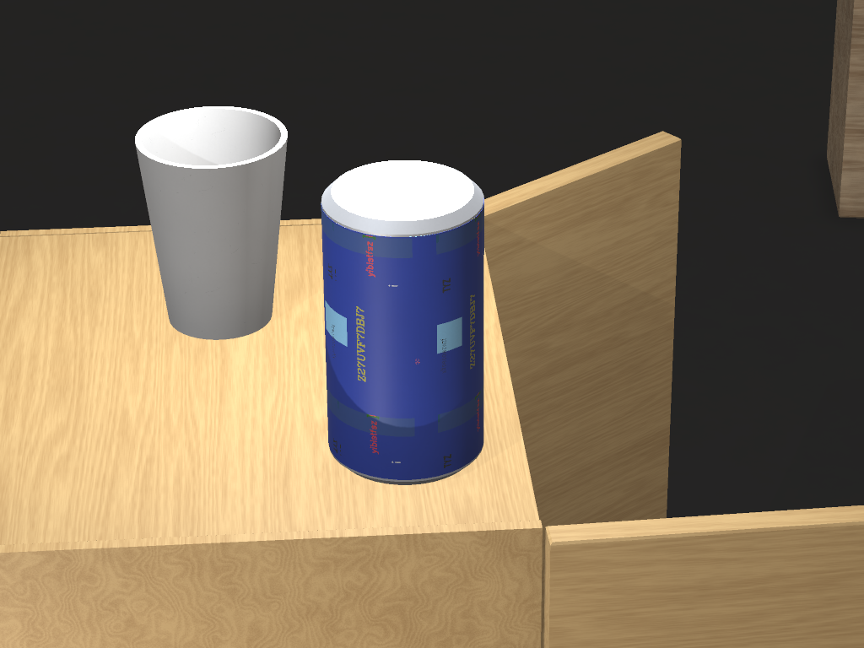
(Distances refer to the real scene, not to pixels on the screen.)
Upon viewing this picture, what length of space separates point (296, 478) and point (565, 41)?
3.832 meters

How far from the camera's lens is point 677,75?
473.9 centimetres

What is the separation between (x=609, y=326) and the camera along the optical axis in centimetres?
142.9

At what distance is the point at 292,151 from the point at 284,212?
9.27 inches

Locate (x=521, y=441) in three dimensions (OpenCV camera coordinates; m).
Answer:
(0.038, 0.050, 1.135)

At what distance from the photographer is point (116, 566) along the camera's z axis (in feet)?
3.502

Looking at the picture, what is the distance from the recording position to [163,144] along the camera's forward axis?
3.994 ft

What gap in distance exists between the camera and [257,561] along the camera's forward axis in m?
1.071

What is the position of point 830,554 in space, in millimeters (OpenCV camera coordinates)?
(163, 94, 1082)

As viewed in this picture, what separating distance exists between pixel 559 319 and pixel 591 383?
0.054 meters

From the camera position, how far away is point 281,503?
1.093 meters

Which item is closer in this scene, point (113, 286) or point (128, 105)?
point (113, 286)

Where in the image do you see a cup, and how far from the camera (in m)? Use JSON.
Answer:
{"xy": [215, 215], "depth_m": 1.180}

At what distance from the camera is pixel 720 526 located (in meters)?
1.075

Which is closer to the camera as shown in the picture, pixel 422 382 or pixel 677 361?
pixel 422 382

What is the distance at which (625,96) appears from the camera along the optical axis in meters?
4.657

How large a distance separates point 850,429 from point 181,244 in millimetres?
2543
